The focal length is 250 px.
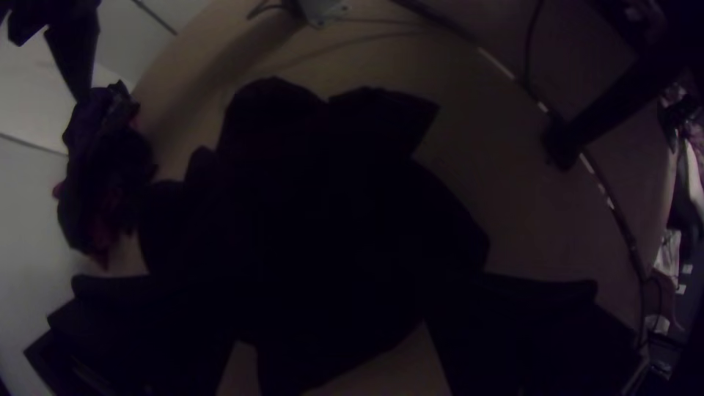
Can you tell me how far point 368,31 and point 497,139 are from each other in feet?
0.616

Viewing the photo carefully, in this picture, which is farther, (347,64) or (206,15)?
(206,15)

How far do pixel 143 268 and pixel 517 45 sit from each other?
23.03 inches

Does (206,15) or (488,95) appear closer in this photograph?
(488,95)

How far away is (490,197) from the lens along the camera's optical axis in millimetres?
194

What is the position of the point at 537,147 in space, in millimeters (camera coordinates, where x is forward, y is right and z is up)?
(185, 200, 54)

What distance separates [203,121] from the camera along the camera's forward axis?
0.289 m

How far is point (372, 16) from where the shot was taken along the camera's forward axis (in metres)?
0.247

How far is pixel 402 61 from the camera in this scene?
23.1 centimetres

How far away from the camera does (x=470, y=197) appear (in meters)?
0.200

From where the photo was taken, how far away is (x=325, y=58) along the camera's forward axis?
0.254 metres

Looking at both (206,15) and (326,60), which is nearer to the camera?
(326,60)

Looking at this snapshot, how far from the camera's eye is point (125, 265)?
12.02 inches

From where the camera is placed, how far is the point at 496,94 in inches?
7.91

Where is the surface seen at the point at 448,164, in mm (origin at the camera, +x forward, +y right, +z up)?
(208, 102, 34)

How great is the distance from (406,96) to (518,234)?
0.168 metres

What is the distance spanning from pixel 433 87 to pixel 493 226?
14.5 centimetres

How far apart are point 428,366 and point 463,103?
251 millimetres

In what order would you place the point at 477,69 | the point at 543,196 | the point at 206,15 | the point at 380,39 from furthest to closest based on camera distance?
the point at 206,15, the point at 380,39, the point at 477,69, the point at 543,196

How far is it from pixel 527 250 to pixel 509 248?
21 millimetres

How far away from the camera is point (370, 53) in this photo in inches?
9.48

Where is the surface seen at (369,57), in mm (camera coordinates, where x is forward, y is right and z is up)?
(240, 38, 157)

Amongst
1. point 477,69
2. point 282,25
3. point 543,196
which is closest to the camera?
point 543,196
